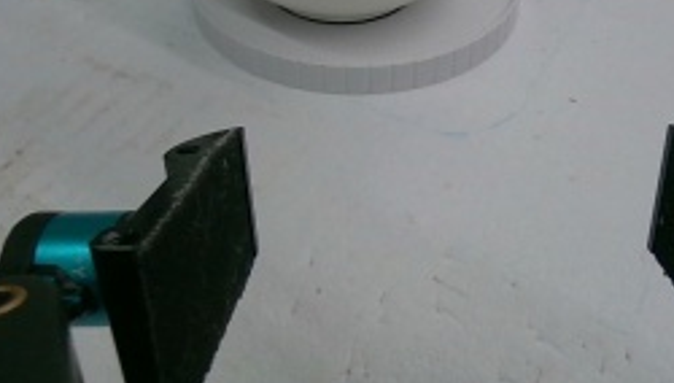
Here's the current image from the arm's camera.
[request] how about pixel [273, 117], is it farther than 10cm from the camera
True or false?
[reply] true
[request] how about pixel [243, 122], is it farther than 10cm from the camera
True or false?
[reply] true
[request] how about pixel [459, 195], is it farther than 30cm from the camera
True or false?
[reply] false
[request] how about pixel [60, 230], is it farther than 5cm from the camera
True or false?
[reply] true
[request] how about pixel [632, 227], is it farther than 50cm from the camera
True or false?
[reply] false
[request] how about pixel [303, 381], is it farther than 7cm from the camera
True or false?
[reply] true
